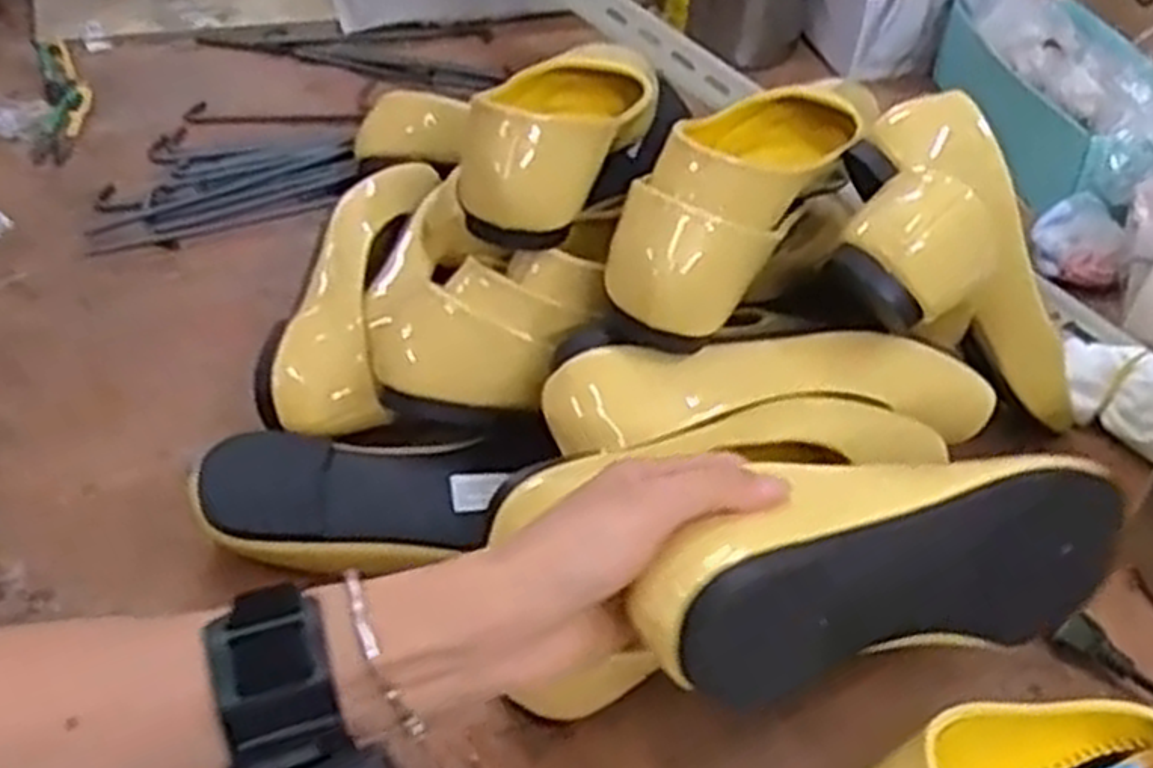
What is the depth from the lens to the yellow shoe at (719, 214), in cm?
61.4
